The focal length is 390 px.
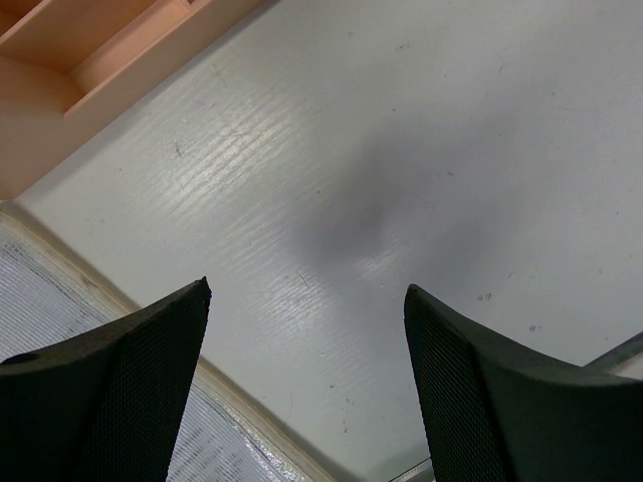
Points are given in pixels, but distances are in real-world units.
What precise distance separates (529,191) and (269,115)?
16.3cm

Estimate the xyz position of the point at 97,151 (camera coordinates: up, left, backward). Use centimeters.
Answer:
(5.6, 13.3, -23.4)

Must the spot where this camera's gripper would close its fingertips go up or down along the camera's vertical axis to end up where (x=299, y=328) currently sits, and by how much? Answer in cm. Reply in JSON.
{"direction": "down", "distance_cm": 3.9}

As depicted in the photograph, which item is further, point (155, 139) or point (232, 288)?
point (232, 288)

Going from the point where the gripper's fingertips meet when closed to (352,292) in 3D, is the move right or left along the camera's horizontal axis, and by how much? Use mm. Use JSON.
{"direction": "right", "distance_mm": 27}

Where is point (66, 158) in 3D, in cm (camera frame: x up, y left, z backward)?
(5.1, 15.3, -23.4)

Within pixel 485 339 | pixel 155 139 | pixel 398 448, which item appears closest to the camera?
pixel 485 339

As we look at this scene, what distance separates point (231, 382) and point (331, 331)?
0.256ft

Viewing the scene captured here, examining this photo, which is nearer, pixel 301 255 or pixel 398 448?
pixel 301 255

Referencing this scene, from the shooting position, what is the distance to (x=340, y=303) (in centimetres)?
25.6

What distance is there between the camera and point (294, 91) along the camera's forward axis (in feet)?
0.742

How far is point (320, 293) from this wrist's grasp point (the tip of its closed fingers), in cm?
10.6

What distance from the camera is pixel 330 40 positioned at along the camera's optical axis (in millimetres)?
220

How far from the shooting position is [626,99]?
225 mm

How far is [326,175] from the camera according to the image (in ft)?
0.777

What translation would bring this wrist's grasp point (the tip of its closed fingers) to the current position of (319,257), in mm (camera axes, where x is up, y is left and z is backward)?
(9, -6, -100)

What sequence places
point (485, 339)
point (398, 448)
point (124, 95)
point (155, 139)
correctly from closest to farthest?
point (485, 339)
point (124, 95)
point (155, 139)
point (398, 448)

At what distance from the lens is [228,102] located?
0.747 feet

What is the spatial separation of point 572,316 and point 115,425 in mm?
272

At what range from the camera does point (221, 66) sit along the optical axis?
8.79 inches

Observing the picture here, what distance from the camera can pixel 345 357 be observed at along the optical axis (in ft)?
0.869

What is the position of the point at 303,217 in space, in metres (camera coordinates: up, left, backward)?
(0.016, 0.010, -0.243)

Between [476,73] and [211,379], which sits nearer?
[476,73]

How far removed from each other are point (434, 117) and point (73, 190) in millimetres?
222

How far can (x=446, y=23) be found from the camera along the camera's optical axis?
8.55 inches

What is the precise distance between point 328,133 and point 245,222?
7.4 cm

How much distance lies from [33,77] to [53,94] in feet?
0.033
